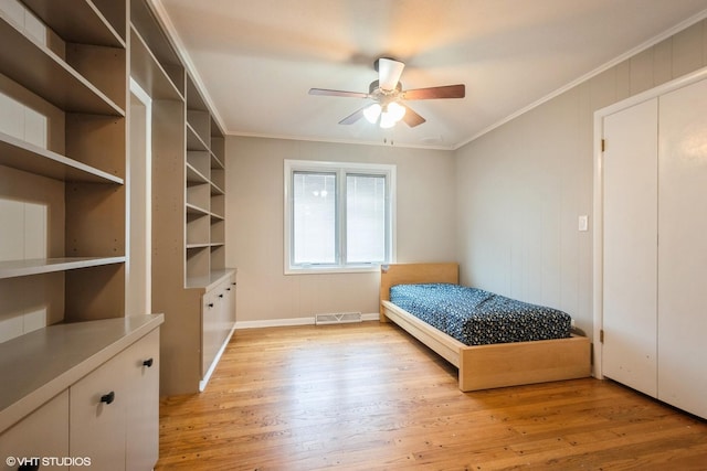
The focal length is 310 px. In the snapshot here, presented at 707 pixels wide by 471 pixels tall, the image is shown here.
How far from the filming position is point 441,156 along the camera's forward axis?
451 cm

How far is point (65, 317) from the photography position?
137 centimetres

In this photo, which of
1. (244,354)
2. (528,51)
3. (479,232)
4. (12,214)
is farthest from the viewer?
(479,232)

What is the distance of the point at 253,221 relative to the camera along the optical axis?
12.9ft

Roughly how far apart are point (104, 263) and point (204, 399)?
140cm

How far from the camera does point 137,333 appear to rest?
1221 mm

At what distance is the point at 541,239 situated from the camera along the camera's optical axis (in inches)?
118

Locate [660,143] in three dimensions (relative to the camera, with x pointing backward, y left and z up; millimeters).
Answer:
(-2080, -2086, 624)

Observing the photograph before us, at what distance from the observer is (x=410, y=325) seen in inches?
130

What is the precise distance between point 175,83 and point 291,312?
2799mm

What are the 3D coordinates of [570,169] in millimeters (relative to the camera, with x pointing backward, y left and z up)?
(-2717, -1929, 589)

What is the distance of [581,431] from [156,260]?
9.71ft

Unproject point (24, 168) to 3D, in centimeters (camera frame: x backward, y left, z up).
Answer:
(-115, 124, 25)

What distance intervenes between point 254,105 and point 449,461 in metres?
3.24

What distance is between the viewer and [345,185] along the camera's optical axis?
13.9ft

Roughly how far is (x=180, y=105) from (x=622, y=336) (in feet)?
12.2

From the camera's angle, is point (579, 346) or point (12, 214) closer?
point (12, 214)

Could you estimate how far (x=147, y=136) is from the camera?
220 cm

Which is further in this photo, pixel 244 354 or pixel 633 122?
pixel 244 354

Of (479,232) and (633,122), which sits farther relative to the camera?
(479,232)

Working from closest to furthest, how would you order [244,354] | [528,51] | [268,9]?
[268,9]
[528,51]
[244,354]

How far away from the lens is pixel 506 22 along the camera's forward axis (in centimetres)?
190

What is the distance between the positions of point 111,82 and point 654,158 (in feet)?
10.7
